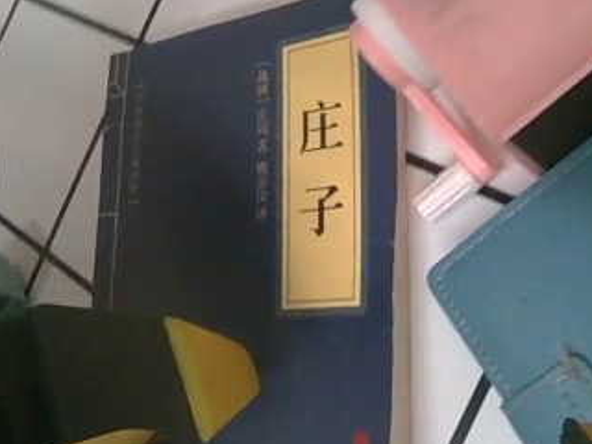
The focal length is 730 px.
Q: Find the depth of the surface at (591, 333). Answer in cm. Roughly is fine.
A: I'd estimate 18 centimeters.
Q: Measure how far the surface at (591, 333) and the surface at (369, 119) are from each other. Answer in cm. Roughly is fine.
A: Around 10 centimeters.
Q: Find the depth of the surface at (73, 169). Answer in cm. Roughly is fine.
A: Depth: 33 centimeters.
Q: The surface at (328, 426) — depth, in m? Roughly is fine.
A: 0.23 meters, roughly.
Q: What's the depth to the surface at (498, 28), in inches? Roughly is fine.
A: The depth is 7 inches.
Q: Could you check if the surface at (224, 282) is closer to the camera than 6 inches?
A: no
